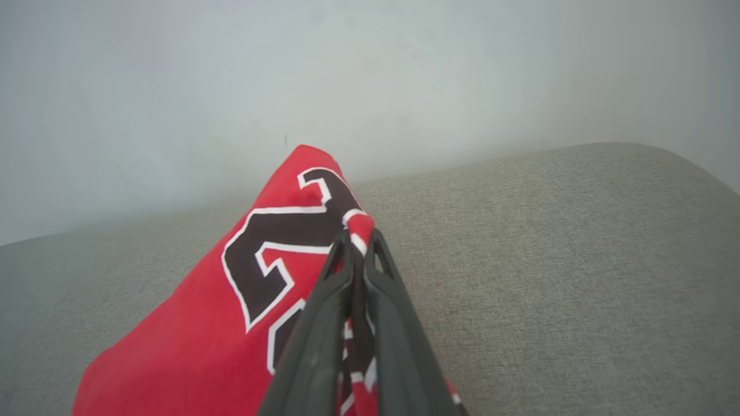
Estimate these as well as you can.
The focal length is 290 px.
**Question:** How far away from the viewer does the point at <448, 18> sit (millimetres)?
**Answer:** About 310 mm.

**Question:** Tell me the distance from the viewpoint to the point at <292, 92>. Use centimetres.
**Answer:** About 36.7 cm.

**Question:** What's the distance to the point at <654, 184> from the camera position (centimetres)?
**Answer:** About 22.9 cm.

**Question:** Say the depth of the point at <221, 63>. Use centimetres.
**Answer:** About 34.2 cm.

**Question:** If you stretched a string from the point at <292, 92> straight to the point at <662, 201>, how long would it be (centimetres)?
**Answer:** About 40.0 cm.

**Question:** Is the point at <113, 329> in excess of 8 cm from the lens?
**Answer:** Yes.

